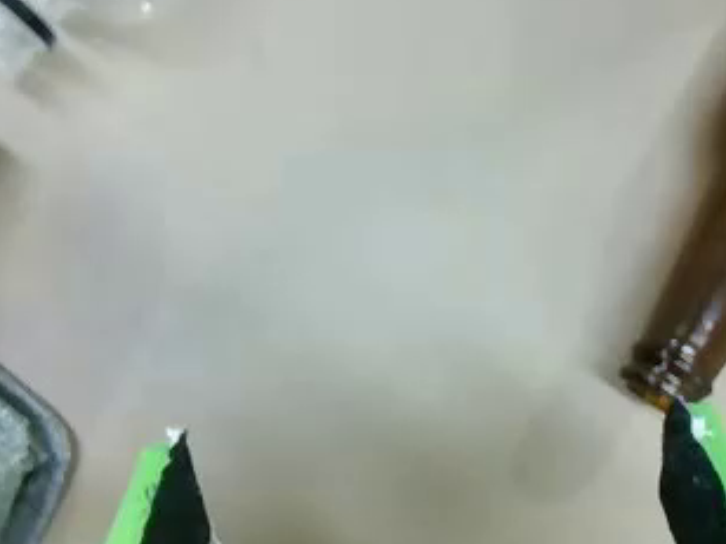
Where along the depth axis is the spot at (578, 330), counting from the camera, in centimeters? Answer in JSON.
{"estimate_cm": 25.8}
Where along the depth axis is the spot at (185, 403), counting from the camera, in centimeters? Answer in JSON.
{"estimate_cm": 24.7}
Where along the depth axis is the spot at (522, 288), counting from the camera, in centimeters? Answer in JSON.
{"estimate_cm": 25.7}
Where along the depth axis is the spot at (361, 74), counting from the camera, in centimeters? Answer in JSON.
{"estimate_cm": 25.7}
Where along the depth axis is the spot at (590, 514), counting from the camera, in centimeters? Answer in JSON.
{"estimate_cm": 25.5}
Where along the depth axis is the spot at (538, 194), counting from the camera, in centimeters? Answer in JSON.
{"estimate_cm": 25.9}
